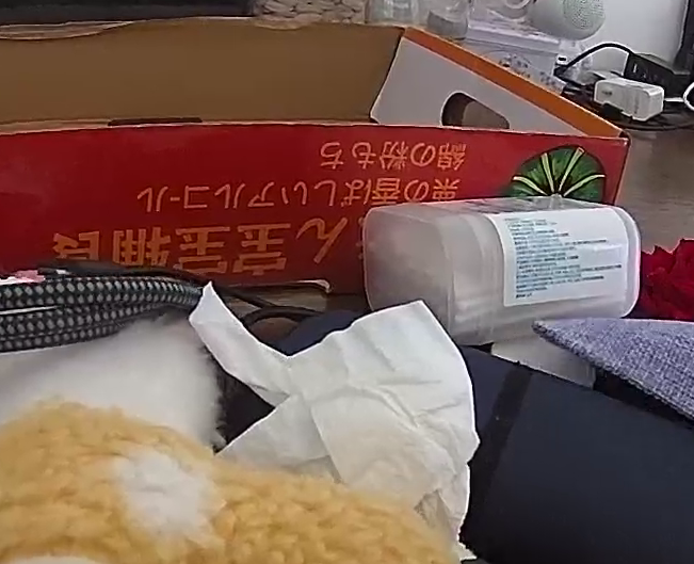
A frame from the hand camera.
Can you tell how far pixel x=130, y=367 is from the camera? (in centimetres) 17.6 cm
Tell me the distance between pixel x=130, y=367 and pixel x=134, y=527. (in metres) 0.069 m
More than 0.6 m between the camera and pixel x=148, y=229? no
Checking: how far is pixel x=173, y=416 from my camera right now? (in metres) 0.169 m
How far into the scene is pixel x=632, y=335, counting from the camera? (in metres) 0.241 m
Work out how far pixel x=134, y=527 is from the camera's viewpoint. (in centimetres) 11.1 cm
